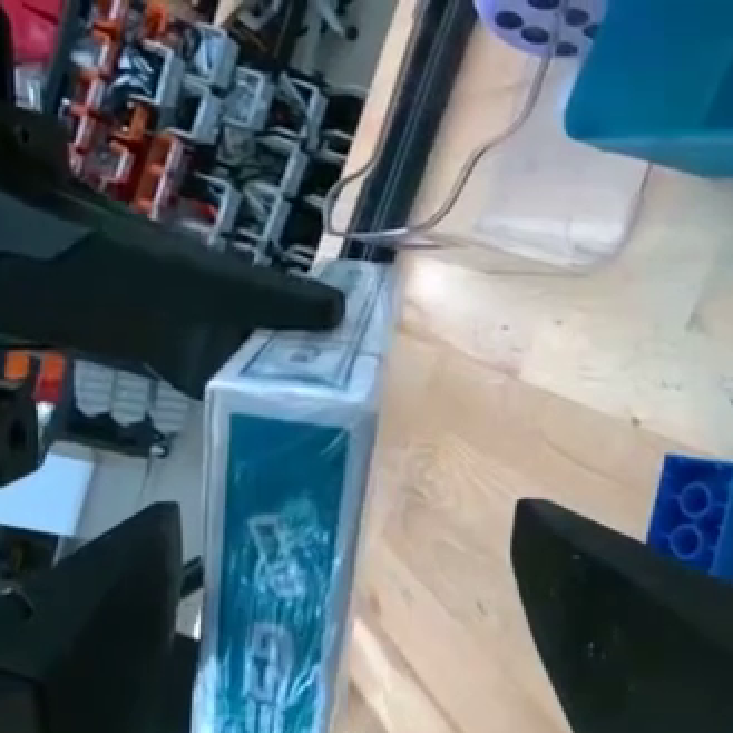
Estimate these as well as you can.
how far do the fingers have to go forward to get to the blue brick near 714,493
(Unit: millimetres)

140 mm

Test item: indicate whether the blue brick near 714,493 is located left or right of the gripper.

right

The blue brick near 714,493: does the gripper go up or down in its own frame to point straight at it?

down

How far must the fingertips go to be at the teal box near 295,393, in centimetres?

3.7 cm

